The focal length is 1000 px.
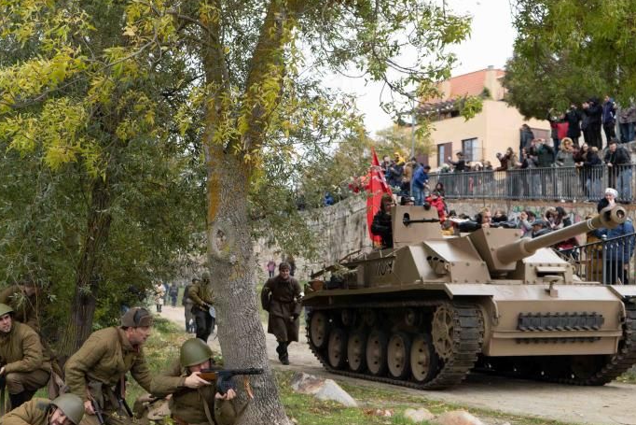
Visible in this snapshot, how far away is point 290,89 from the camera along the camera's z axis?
27.4ft

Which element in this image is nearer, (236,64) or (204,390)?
(204,390)

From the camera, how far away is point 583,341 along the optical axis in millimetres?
14575

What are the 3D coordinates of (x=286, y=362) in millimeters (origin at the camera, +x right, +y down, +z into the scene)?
(-599, 2872, 19129)

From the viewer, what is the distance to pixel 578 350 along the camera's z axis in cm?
1456

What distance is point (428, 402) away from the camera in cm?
1325

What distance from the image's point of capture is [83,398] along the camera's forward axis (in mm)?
8912

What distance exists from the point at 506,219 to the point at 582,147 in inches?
154

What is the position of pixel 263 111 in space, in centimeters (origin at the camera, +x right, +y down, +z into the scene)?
(-47, -87, 866)

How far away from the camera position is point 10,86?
315 inches

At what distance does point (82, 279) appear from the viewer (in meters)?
13.1

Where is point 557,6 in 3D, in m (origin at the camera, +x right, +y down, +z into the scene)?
(2.60, -2.24, 11.01)

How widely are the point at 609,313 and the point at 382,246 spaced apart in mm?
3976

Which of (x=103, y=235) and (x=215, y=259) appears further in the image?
(x=103, y=235)

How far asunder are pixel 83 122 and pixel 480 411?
20.3 feet

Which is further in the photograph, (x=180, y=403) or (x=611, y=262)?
(x=611, y=262)

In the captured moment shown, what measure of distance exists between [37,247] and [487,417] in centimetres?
569

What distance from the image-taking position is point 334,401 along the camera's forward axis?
12.4 meters

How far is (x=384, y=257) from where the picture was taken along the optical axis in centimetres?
1616

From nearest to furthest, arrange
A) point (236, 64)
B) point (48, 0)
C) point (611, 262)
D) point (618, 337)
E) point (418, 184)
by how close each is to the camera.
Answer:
point (48, 0)
point (236, 64)
point (618, 337)
point (611, 262)
point (418, 184)

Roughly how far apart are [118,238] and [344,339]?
5.86 metres

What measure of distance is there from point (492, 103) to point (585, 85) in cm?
4053

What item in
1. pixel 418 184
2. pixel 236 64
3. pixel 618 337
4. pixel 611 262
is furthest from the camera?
pixel 418 184
